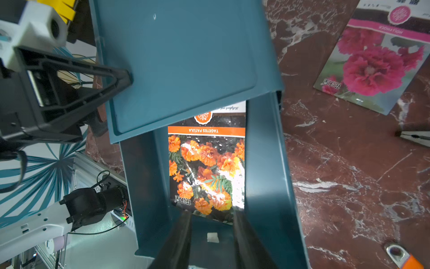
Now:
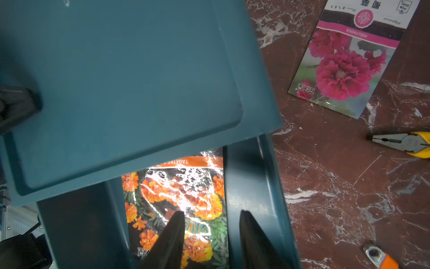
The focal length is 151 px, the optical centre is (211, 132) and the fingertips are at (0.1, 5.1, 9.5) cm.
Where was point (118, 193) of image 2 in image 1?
[164, 153]
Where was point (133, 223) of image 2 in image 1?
[174, 176]
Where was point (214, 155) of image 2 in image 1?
[238, 127]
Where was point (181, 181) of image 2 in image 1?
[212, 146]
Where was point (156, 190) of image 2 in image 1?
[193, 151]
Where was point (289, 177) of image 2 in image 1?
[308, 167]
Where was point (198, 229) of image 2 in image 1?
[221, 185]
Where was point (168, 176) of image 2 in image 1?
[202, 141]
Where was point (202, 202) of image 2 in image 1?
[226, 163]
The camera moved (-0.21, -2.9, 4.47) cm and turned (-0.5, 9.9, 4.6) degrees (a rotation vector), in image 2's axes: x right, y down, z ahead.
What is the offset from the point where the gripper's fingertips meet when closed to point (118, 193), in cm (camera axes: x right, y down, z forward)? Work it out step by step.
Match in image 1: (164, 153)
Lens distortion: small, but non-square pixels can throw off triangulation
Depth by eye: about 17.5 cm
Right of the camera: about -10.8 cm
Down from the camera: about 6.6 cm
Offset = (right, down, depth) - fingertips = (-10.8, 6.6, 17.5) - (0.1, 5.1, 9.5) = (-10.9, 1.5, 8.0) cm
Would the fingertips close on that exact spot? no
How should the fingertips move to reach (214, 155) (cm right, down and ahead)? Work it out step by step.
Match in image 1: (238, 127)
Lens distortion: small
Corrected for the turn = (238, 127) rotated by (0.5, -9.9, -4.6) degrees = (211, 125)
Disparity in y = 125 - 155 = -30 px
Pixels from centre = 125 - 132 = -7 px
Depth = (focal length * move down - pixels from centre * move ahead) / disparity = (151 * (-2.9) - (-7) * 4.47) / (-30) = (-437.9 - (-31.29)) / (-30) = -406.61 / (-30) = 13.6 cm
Right of the camera = (x - centre x) * depth / focal length = (214 - 211) * 13.6 / 151 = 0.3 cm
Down from the camera = (y - centre y) * depth / focal length = (155 - 132) * 13.6 / 151 = 2.1 cm
Offset = (right, down, depth) - fingertips = (0.3, 2.1, 13.6) - (0.1, 5.1, 9.5) = (0.2, -3.0, 4.1) cm
Would the fingertips close on that exact spot? no
